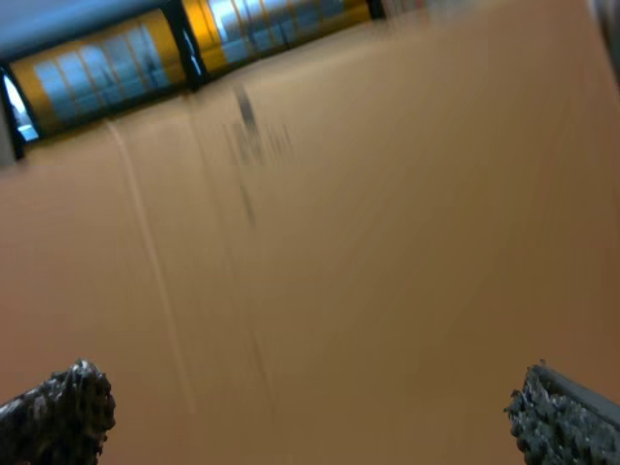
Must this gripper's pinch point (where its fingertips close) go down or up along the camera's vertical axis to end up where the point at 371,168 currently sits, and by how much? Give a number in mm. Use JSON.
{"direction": "up", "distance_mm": 141}

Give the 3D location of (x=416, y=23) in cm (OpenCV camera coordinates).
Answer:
(18.0, -35.3, 69.9)

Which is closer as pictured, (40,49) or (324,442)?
(324,442)

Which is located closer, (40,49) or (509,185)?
(509,185)

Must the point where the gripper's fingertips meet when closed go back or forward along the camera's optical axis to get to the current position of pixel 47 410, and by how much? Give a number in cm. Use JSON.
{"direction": "back", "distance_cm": 2.2}

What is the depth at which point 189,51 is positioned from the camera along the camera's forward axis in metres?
2.822

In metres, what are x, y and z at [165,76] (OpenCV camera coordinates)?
(-0.975, -1.057, 2.847)

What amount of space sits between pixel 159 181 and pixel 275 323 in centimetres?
32.5

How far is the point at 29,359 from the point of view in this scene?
763 millimetres

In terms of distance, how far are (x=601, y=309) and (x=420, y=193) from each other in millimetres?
334

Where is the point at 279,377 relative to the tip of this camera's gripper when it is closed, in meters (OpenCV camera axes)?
(-0.052, 0.209, 0.608)

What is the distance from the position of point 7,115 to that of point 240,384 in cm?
305.2

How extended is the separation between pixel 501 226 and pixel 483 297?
11.8 cm

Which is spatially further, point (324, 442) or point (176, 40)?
point (176, 40)

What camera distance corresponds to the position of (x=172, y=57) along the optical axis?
2845 mm

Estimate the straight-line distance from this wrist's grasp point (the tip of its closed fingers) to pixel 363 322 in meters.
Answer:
0.610

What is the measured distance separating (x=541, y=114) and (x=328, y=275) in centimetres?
43.3

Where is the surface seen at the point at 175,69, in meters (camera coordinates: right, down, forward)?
(-0.912, -1.107, 2.839)

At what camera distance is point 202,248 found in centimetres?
73.0

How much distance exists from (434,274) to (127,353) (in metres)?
0.545

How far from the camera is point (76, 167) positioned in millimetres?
774

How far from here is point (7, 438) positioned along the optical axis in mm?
65

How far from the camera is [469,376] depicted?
2.175 ft

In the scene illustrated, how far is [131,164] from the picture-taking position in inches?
29.90

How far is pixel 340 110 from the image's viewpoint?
27.92 inches
